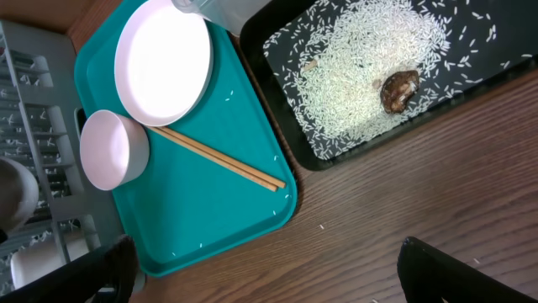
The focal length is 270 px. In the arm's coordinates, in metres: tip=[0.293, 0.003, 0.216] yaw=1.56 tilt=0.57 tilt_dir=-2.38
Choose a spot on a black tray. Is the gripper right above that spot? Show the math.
Black tray: pixel (516, 42)
Where the gripper would land: (352, 177)
Gap right in the image ≈ 0.136 m
Gap up in the image ≈ 0.124 m
Image right, in the arm's axes = (cos(yaw), sin(yaw)) = (cos(1.56), sin(1.56)) = (0.011, 1.000)
Image up, in the arm's axes = (-sin(yaw), cos(yaw)) = (-1.000, 0.011)
Move = gap right × image right + gap up × image up = 0.136 × (0.011, 1.000) + 0.124 × (-1.000, 0.011) = (-0.123, 0.137) m
Target = tip + move = (0.293, 0.003) + (-0.123, 0.137) = (0.170, 0.140) m
Distance to move = √((-0.123)² + 0.137²) = 0.184 m
Lined up (within 0.02 m)? 0.184 ≥ 0.02, so no
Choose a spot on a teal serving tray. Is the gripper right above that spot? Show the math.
Teal serving tray: pixel (195, 209)
Where the gripper would land: (352, 177)
Gap right in the image ≈ -0.216 m
Gap up in the image ≈ -0.059 m
Image right, in the arm's axes = (cos(yaw), sin(yaw)) = (cos(1.56), sin(1.56)) = (0.011, 1.000)
Image up, in the arm's axes = (-sin(yaw), cos(yaw)) = (-1.000, 0.011)
Move = gap right × image right + gap up × image up = -0.216 × (0.011, 1.000) + (-0.059) × (-1.000, 0.011) = (0.057, -0.217) m
Target = tip + move = (0.293, 0.003) + (0.057, -0.217) = (0.350, -0.214) m
Distance to move = √(0.057² + (-0.217)²) = 0.224 m
Lined up (within 0.02 m)? 0.224 ≥ 0.02, so no
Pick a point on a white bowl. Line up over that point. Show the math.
White bowl: pixel (114, 144)
Where the gripper would land: (352, 177)
Gap right in the image ≈ -0.370 m
Gap up in the image ≈ 0.033 m
Image right, in the arm's axes = (cos(yaw), sin(yaw)) = (cos(1.56), sin(1.56)) = (0.011, 1.000)
Image up, in the arm's axes = (-sin(yaw), cos(yaw)) = (-1.000, 0.011)
Move = gap right × image right + gap up × image up = -0.370 × (0.011, 1.000) + 0.033 × (-1.000, 0.011) = (-0.037, -0.370) m
Target = tip + move = (0.293, 0.003) + (-0.037, -0.370) = (0.256, -0.367) m
Distance to move = √((-0.037)² + (-0.370)²) = 0.372 m
Lined up before moving (within 0.02 m)? 0.372 ≥ 0.02, so no
